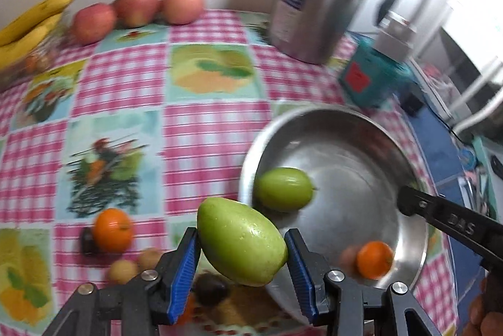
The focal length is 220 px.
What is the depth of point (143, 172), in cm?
20.0
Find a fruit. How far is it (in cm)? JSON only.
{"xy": [240, 242], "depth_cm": 9.6}
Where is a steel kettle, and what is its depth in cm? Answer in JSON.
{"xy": [319, 5], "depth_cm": 22.2}
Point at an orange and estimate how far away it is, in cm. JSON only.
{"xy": [374, 261], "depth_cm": 17.2}
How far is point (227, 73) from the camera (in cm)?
26.6
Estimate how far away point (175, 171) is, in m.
0.206
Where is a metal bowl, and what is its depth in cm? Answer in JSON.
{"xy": [355, 166], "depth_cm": 24.3}
